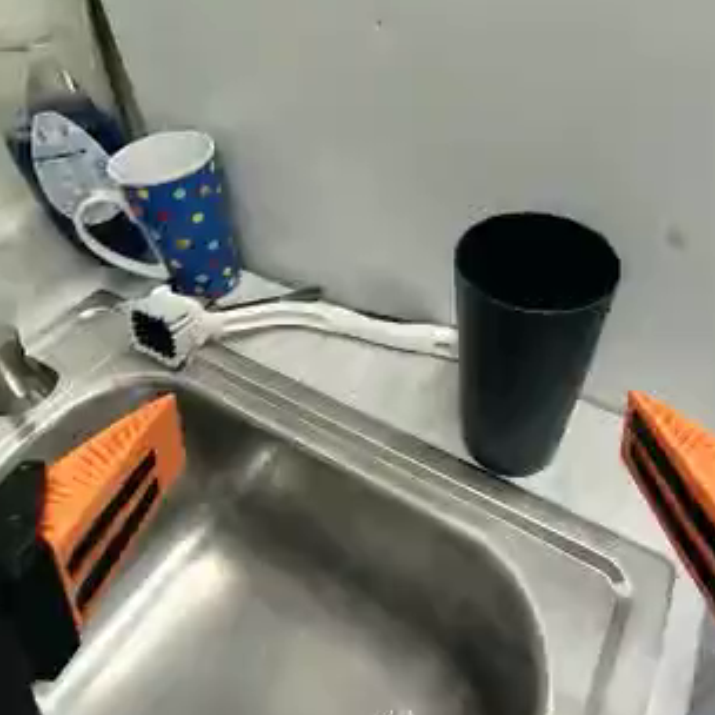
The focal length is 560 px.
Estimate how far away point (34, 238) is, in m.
0.527
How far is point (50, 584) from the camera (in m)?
0.115
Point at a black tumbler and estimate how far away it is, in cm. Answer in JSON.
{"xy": [539, 276], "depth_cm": 35.6}
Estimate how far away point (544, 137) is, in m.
0.332
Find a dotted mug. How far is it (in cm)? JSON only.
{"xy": [172, 194], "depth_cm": 45.5}
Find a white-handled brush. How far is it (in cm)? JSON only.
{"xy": [172, 323], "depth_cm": 45.7}
